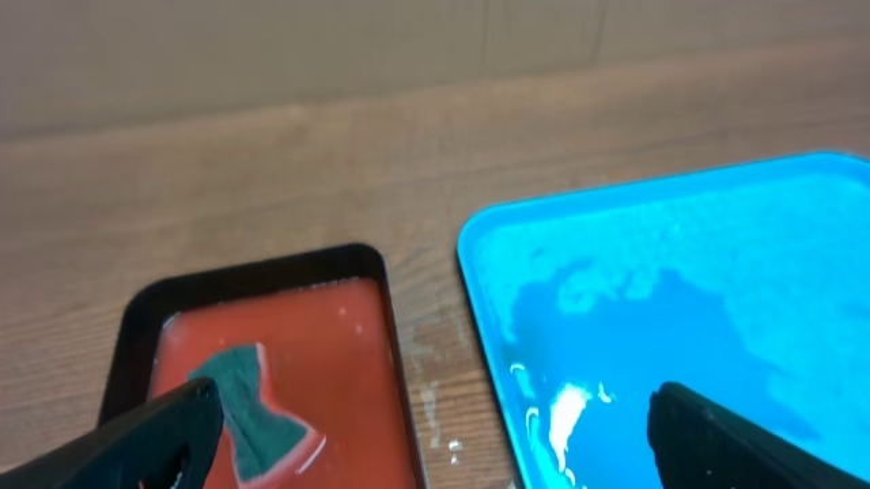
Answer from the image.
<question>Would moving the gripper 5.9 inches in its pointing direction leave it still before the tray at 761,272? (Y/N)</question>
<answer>Y</answer>
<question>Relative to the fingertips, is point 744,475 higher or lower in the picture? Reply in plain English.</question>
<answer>Point 744,475 is lower in the picture.</answer>
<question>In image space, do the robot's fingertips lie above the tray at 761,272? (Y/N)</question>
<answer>N.</answer>
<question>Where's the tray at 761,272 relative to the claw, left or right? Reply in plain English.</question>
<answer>Compared with the jaws, the tray at 761,272 is off to the right.</answer>
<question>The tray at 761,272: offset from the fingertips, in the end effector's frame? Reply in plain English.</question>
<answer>In the end effector's own frame, reaching the tray at 761,272 takes a move of 10.4 inches right, 4.1 inches down and 9.5 inches forward.</answer>
